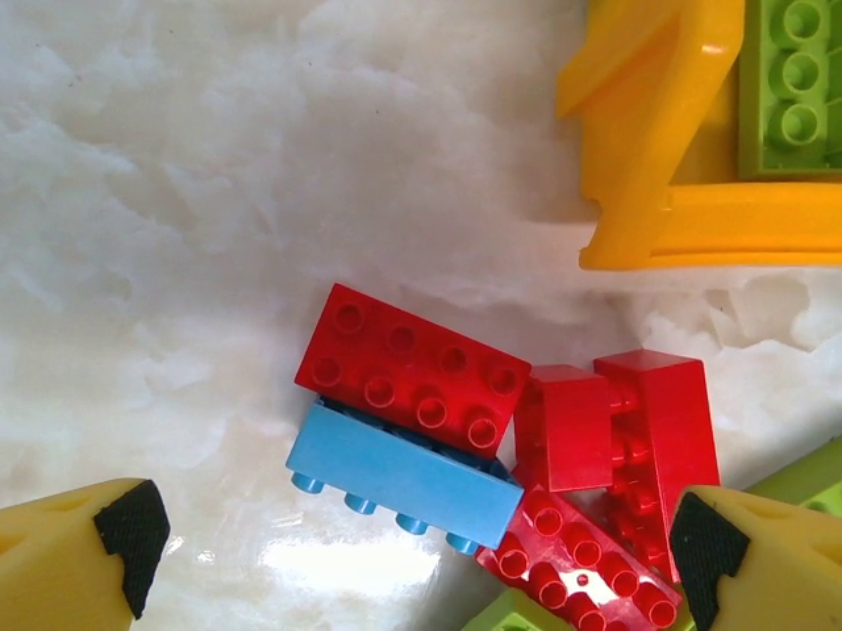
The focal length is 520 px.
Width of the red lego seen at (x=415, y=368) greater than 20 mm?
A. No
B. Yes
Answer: B.
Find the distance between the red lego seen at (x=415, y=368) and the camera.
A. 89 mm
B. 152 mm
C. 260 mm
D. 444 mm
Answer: B.
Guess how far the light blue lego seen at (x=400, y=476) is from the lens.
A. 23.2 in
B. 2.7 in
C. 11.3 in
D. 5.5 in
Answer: D.
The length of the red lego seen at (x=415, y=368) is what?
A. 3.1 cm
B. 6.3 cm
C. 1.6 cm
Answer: B.
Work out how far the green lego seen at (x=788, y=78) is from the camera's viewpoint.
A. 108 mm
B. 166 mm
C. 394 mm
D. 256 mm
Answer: B.
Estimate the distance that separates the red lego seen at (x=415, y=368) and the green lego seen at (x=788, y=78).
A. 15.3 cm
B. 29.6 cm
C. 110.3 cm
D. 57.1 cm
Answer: A.
